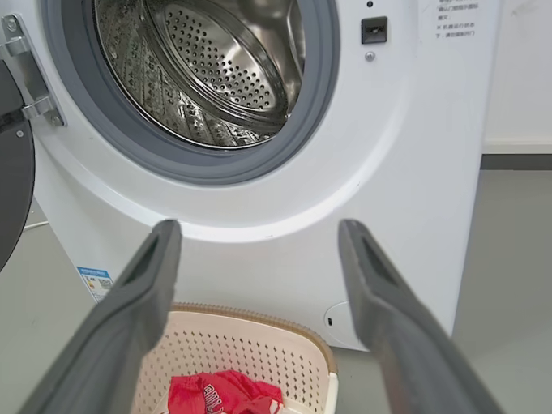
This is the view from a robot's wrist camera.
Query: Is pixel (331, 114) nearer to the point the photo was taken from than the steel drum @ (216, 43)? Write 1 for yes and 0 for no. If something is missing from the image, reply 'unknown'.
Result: 1
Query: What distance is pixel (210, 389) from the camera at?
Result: 56.7 cm
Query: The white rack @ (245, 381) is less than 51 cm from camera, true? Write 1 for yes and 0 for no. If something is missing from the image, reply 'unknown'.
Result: unknown
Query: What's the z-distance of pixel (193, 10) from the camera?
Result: 77.2 cm
